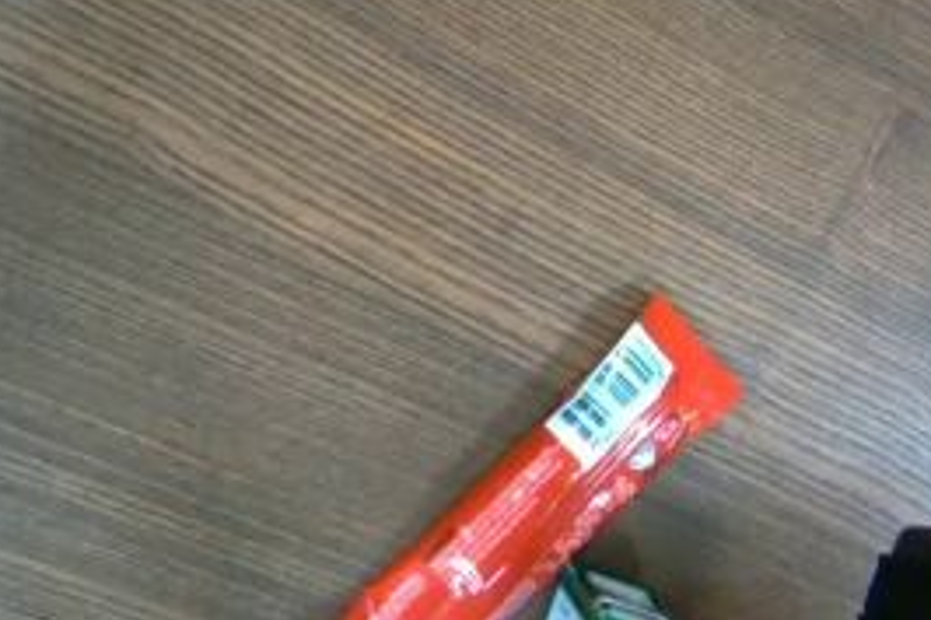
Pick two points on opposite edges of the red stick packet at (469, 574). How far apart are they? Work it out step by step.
Actual size ≈ 2.7 cm
Edges: (427, 532), (509, 614)
Size in pixels = √((509 - 427)² + (614 - 532)²) = 116 px
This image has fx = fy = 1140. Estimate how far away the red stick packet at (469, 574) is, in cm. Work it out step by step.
Depth = focal length · actual size / size in pixels = 1140 · 2.7 / 116 = 26.5 cm
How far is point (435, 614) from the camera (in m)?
0.265
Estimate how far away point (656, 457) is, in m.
0.273
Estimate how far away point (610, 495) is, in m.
0.270
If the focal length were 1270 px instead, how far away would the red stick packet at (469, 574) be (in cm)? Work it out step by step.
Depth = focal length · actual size / size in pixels = 1270 · 2.7 / 116 = 29.6 cm
